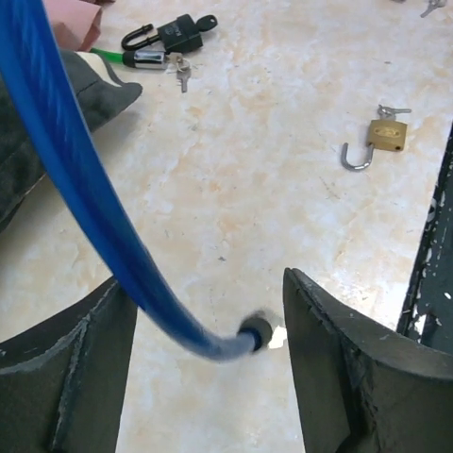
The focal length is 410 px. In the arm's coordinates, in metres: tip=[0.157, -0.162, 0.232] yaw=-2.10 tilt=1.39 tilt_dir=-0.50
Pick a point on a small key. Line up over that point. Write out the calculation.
Small key: pixel (182, 66)
Going straight down, the gripper lands at: (260, 379)
Gap right in the image ≈ -0.076 m
Gap up in the image ≈ 0.385 m
Image right, in the arm's axes = (cos(yaw), sin(yaw)) = (cos(-2.10), sin(-2.10)) = (-0.505, -0.863)
Image up, in the arm's axes = (-sin(yaw), cos(yaw)) = (0.863, -0.505)
Move = gap right × image right + gap up × image up = -0.076 × (-0.505, -0.863) + 0.385 × (0.863, -0.505) = (0.371, -0.129) m
Goal = tip + move = (0.157, -0.162) + (0.371, -0.129) = (0.528, -0.291) m
Distance to move = √(0.371² + (-0.129)²) = 0.393 m
Already lined up (within 0.02 m)? 0.393 ≥ 0.02, so no
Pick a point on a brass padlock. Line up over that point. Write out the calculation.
Brass padlock: pixel (385, 131)
Going straight down, the gripper lands at: (260, 379)
Gap right in the image ≈ 0.146 m
Gap up in the image ≈ 0.240 m
Image right, in the arm's axes = (cos(yaw), sin(yaw)) = (cos(-2.10), sin(-2.10)) = (-0.505, -0.863)
Image up, in the arm's axes = (-sin(yaw), cos(yaw)) = (0.863, -0.505)
Move = gap right × image right + gap up × image up = 0.146 × (-0.505, -0.863) + 0.240 × (0.863, -0.505) = (0.133, -0.247) m
Goal = tip + move = (0.157, -0.162) + (0.133, -0.247) = (0.290, -0.409) m
Distance to move = √(0.133² + (-0.247)²) = 0.281 m
Already lined up (within 0.02 m)? 0.281 ≥ 0.02, so no
